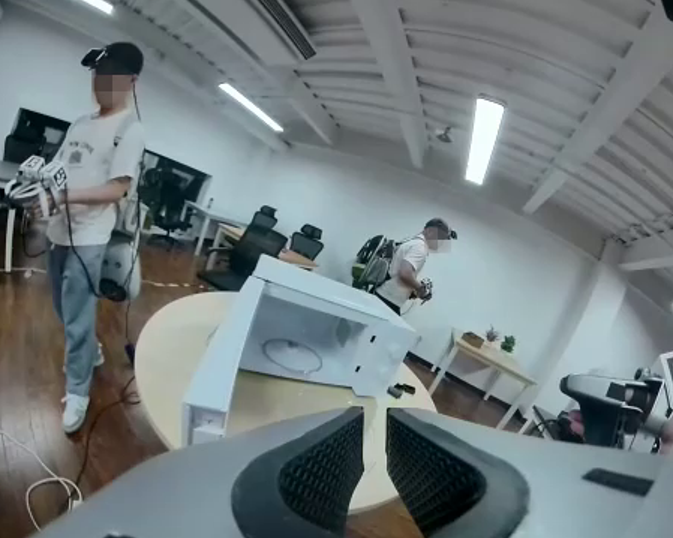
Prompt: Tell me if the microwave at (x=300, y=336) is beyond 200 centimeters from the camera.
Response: No

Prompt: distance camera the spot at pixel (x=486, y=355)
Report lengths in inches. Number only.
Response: 73.2

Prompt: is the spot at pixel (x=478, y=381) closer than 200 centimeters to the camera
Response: No

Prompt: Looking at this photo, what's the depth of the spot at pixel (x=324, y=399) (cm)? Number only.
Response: 55.8

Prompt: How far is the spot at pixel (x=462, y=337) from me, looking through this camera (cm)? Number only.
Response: 222.7

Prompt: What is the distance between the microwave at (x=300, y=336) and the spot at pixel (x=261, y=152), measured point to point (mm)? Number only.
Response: 5065

